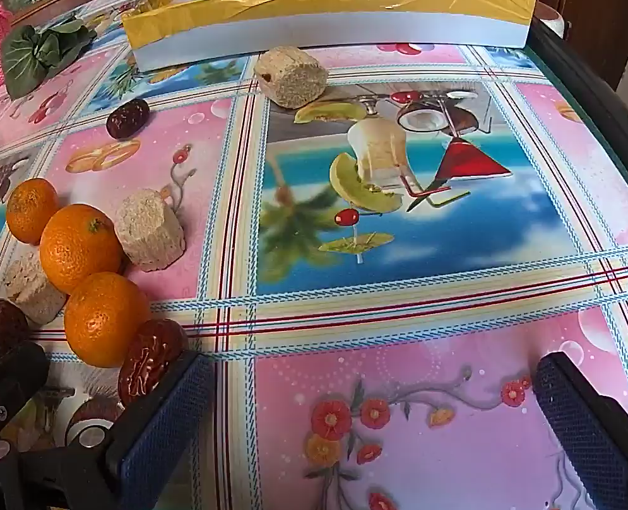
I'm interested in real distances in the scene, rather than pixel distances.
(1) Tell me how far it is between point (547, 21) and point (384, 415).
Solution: ~113.5cm
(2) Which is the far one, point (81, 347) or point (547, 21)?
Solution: The more distant is point (547, 21).
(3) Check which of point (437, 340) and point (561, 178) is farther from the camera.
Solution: It would be point (561, 178).
